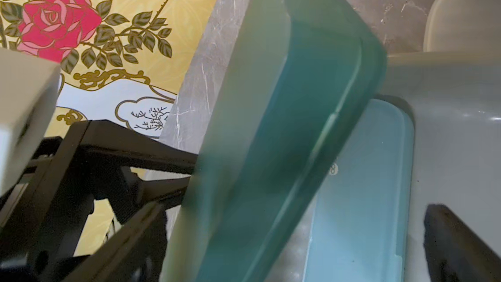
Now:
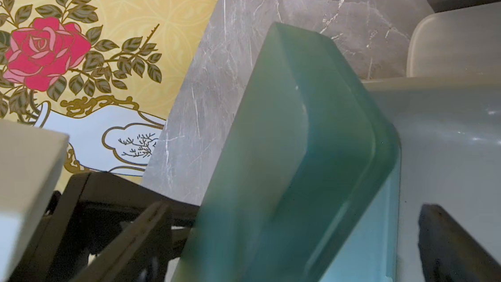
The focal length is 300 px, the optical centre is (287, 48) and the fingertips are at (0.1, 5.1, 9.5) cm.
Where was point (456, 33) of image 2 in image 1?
[479, 7]
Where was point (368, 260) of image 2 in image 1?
[377, 237]
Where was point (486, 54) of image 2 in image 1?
out of view
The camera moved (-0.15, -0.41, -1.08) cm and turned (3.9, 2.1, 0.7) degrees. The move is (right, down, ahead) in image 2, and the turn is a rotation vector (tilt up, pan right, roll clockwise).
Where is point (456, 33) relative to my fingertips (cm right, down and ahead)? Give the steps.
Same point in image 1: (479, 7)
Lens distortion: small
Without the rotation = (479, 7) rotated by (-3.9, -2.1, -0.7) degrees = (462, 26)
Parallax in y = 26 − 33 = -7 px, too small to triangulate
Estimated depth ≈ 23.5 cm
Right of the camera = (x − centre x) × depth ÷ focal length = (456 − 287) × 23.5 ÷ 300 = 13.2 cm
Down from the camera = (y − centre y) × depth ÷ focal length = (33 − 48) × 23.5 ÷ 300 = -1.2 cm
Offset = (right, down, depth) − fingertips = (13.2, -1.2, 23.5) − (0.1, 5.1, 9.5) = (13.1, -6.3, 14.0) cm
Between the fingers? no
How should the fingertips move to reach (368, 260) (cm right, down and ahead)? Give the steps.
Same point in image 1: (377, 237)
Lens distortion: small
Without the rotation = (377, 237) rotated by (-3.9, -2.1, -0.7) degrees = (372, 263)
Parallax in x = 372 − 368 = 4 px, too small to triangulate
Estimated depth ≈ 21.7 cm
Right of the camera ≈ 5.8 cm
Down from the camera ≈ 14.3 cm
Offset = (right, down, depth) − fingertips = (5.8, 14.3, 21.7) − (0.1, 5.1, 9.5) = (5.7, 9.2, 12.2) cm
Between the fingers? no
